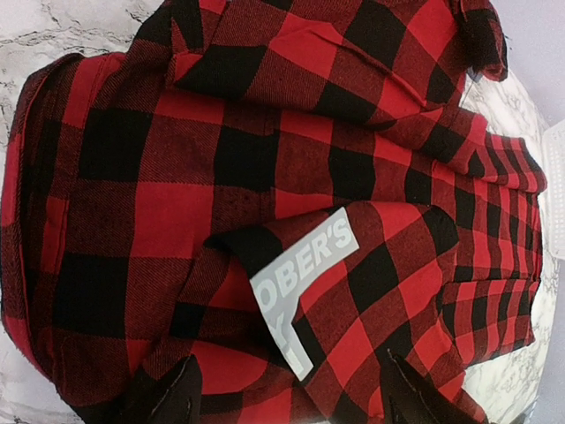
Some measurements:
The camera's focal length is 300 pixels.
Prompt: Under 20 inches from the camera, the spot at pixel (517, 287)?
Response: Yes

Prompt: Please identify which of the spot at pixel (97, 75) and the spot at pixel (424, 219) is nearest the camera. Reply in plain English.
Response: I'd say the spot at pixel (97, 75).

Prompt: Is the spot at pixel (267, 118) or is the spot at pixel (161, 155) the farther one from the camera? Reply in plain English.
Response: The spot at pixel (267, 118), I'd say.

